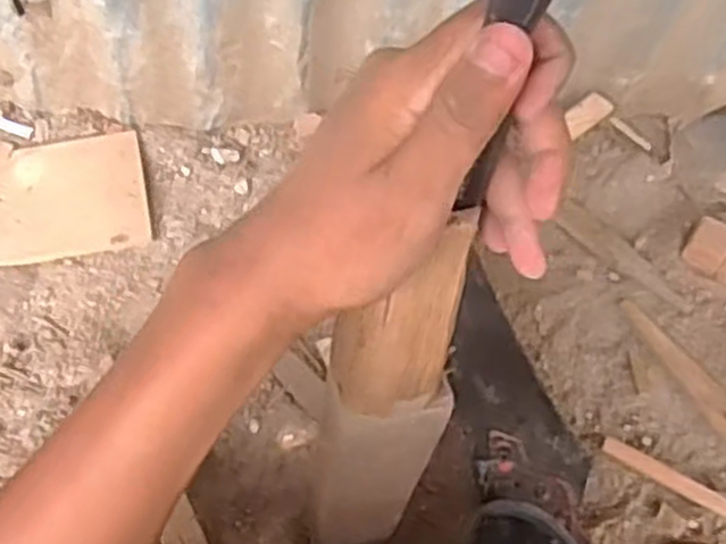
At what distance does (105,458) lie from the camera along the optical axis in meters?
0.278

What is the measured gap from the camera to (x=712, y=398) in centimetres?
78.3

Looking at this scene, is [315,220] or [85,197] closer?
[315,220]

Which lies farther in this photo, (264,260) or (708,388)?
(708,388)

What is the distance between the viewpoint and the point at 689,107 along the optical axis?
0.896m

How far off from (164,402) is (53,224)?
1.836ft

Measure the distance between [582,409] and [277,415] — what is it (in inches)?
10.24

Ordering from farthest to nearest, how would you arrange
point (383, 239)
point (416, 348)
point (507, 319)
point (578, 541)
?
point (507, 319), point (578, 541), point (416, 348), point (383, 239)

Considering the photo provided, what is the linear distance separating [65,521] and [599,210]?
2.249 feet

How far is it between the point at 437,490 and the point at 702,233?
351 mm

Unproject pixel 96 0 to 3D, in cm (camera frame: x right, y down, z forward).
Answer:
(-21.8, -22.2, 71.4)

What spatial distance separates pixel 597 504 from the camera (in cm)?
73.9

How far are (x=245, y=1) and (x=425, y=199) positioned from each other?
0.529m

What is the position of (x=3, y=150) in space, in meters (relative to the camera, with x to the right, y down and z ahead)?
(-0.333, -0.113, 0.806)

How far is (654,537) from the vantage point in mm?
729

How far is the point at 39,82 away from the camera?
79.1 cm

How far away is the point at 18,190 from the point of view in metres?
0.790

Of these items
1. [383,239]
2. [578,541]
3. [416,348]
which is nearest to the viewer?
[383,239]

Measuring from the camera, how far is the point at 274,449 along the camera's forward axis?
72.8 cm

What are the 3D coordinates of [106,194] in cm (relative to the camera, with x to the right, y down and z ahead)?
(-23.5, -7.1, 80.2)

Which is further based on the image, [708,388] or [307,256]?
[708,388]

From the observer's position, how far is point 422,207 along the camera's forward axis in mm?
259

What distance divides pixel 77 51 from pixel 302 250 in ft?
1.904
